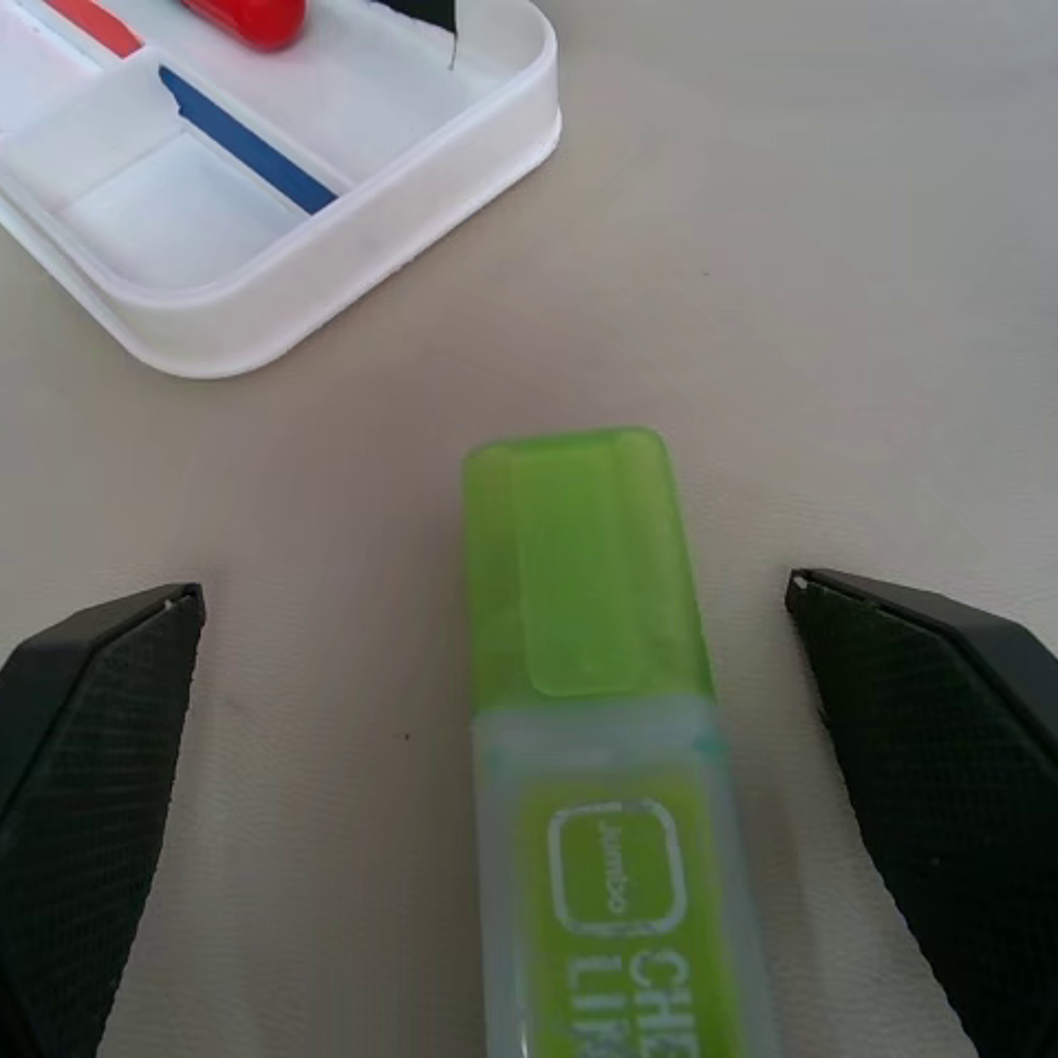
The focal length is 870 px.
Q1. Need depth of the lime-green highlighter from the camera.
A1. 7.1 centimeters, roughly.

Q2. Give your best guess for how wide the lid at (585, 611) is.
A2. I'd estimate 2.2 centimeters.

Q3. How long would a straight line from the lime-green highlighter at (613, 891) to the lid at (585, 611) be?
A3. 2.5 centimeters or so.

